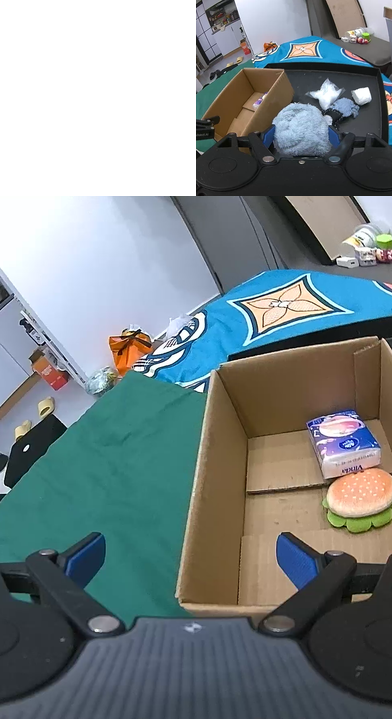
Measure how much further back the black tray seen at column 366, row 120 is relative to the fluffy light-blue plush toy seen at column 301, row 129.
91 mm
If I'm looking through this camera, how far away is the box seen at column 271, row 96?
205 mm
Where along the depth axis is the teal patterned blanket seen at column 306, row 50, counting from the camera?
482 mm
